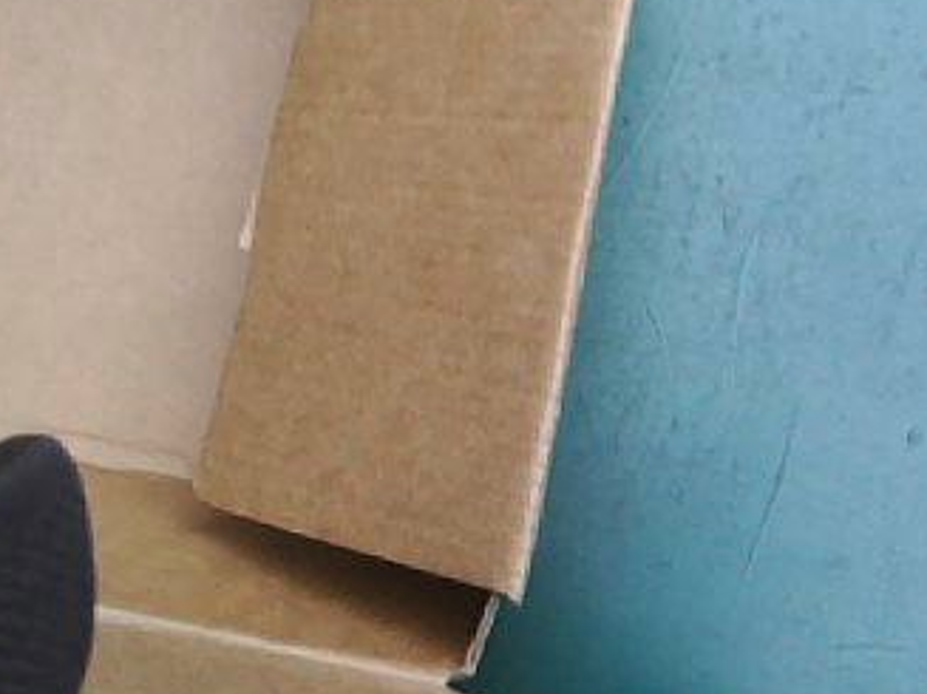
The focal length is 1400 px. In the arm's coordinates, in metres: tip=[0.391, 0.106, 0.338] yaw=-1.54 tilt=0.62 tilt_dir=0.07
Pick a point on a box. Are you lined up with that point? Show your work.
Box: at (182, 157)
Spot straight below the gripper: (618, 534)
Offset right in the picture ≈ -0.121 m
Offset up in the picture ≈ 0.099 m
Picture right, in the arm's axes = (cos(yaw), sin(yaw)) = (cos(-1.54), sin(-1.54)) = (0.031, -1.000)
Picture up, in the arm's axes = (-sin(yaw), cos(yaw)) = (1.000, 0.031)
Move = offset right × picture right + offset up × picture up = -0.121 × (0.031, -1.000) + 0.099 × (1.000, 0.031) = (0.095, 0.124) m
Goal = tip + move = (0.391, 0.106) + (0.095, 0.124) = (0.486, 0.230) m
Distance to move = √(0.095² + 0.124²) = 0.156 m
Lined up (within 0.02 m)? 0.156 ≥ 0.02, so no
